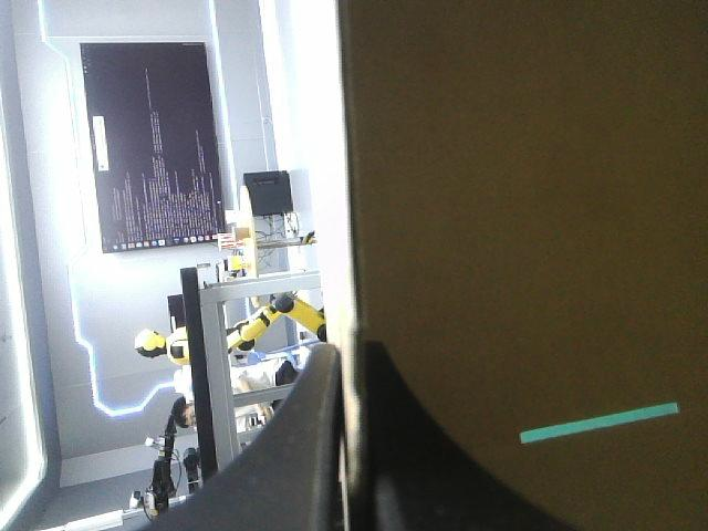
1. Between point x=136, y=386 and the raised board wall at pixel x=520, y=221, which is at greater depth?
Point x=136, y=386
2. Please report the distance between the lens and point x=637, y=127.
Roughly 11.1cm
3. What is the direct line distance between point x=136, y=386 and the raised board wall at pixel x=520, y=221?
Roughly 509.3cm
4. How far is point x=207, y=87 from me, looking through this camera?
Roughly 473.2cm
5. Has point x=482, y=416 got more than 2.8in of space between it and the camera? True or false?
True
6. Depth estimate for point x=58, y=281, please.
Roughly 454.6cm
